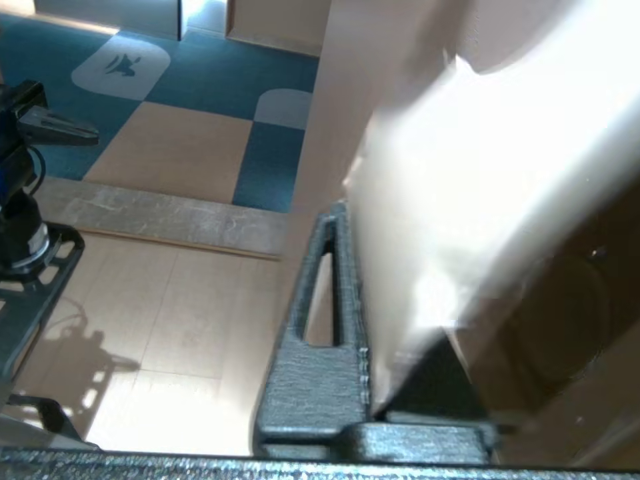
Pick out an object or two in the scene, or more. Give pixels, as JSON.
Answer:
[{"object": "sign", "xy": [483, 187]}]

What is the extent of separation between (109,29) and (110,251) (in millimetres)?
1894

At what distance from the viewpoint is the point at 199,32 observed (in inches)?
108.75

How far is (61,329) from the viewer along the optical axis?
1092 millimetres

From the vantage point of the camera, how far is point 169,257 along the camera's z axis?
1321 mm

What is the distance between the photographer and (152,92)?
206.2 cm

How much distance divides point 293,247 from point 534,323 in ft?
2.898

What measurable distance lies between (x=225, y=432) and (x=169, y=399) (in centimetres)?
15.7

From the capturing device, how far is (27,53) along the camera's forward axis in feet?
7.187

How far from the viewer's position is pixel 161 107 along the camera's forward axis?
197.1 cm

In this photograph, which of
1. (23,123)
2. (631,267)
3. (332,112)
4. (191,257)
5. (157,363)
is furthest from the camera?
(191,257)

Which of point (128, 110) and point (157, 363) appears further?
point (128, 110)

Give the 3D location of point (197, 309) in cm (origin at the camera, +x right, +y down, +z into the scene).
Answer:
(-34.6, 19.4, 119.5)

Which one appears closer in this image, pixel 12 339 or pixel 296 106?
pixel 12 339

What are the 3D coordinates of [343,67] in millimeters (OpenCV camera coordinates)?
(33, -248, 618)

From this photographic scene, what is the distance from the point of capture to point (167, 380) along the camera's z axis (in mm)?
1034

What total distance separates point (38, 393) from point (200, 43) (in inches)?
90.14

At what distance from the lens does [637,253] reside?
10.1 centimetres
